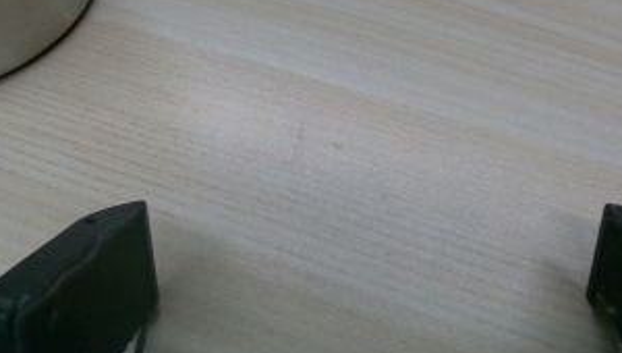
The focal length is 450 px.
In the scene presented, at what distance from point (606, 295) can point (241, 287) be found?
0.076 m

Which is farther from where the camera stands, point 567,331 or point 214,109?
point 214,109

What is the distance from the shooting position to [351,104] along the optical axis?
12.9 centimetres

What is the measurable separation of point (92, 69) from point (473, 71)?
0.378ft

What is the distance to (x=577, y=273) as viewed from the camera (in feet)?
0.343

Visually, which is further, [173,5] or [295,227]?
[173,5]

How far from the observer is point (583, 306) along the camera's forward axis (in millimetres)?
101

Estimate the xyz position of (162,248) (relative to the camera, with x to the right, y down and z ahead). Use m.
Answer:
(-0.037, 0.018, 0.113)

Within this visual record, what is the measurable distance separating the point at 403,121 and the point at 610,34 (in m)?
0.076

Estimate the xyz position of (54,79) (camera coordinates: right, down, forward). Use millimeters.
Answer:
(-77, -29, 139)

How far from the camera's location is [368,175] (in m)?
0.119

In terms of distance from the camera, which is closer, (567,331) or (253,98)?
(567,331)

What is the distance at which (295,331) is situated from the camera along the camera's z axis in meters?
0.101

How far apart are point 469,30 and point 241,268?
101 millimetres

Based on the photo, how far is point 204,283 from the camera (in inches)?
4.22

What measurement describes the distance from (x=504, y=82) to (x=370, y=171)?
2.02 inches

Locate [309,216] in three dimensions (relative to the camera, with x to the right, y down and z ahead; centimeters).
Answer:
(0.0, 1.0, 11.4)

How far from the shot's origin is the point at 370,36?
140 mm

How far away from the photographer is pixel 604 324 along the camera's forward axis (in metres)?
0.099

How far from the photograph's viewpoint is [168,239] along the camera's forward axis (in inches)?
4.47

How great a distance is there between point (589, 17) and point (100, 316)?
159 millimetres
